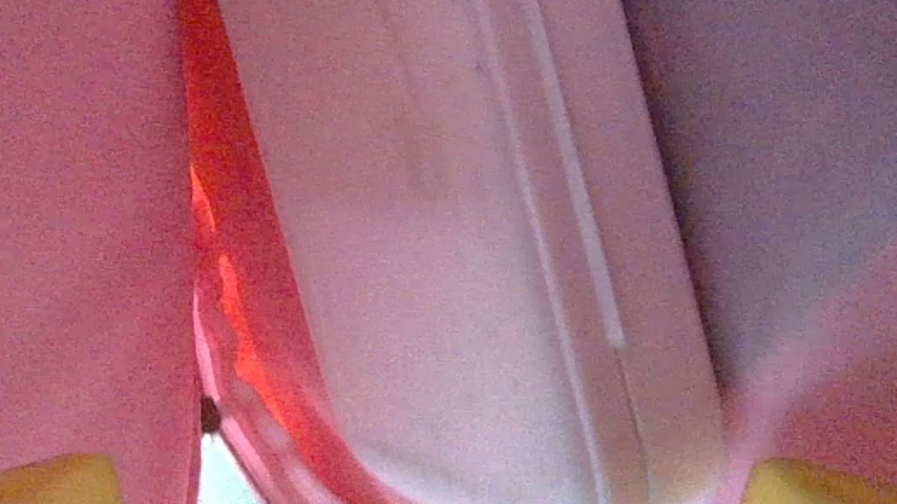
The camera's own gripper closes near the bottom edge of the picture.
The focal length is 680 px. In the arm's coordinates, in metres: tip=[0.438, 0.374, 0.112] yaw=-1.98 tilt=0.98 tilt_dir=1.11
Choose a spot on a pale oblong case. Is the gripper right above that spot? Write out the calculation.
Pale oblong case: at (459, 177)
Going straight down, the gripper lands at: (485, 462)
Gap right in the picture ≈ -0.007 m
Gap up in the picture ≈ 0.042 m
Picture right, in the arm's axes = (cos(yaw), sin(yaw)) = (cos(-1.98), sin(-1.98)) = (-0.398, -0.917)
Picture up, in the arm's axes = (-sin(yaw), cos(yaw)) = (0.917, -0.398)
Move = gap right × picture right + gap up × picture up = -0.007 × (-0.398, -0.917) + 0.042 × (0.917, -0.398) = (0.041, -0.010) m
Goal = tip + move = (0.438, 0.374) + (0.041, -0.010) = (0.479, 0.364) m
Distance to move = √(0.041² + (-0.010)²) = 0.042 m
Lined up (within 0.02 m)? 0.042 ≥ 0.02, so no
